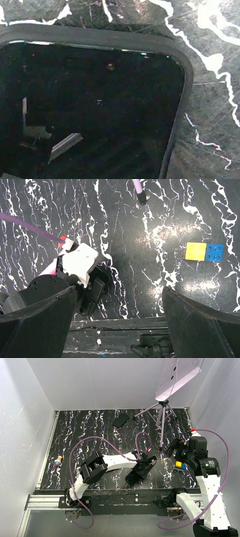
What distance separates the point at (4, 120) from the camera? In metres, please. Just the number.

0.127

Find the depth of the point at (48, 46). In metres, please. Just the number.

0.115

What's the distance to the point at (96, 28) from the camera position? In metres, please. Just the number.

0.124

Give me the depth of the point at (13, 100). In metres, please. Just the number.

0.123

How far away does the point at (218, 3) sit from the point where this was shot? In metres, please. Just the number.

0.124

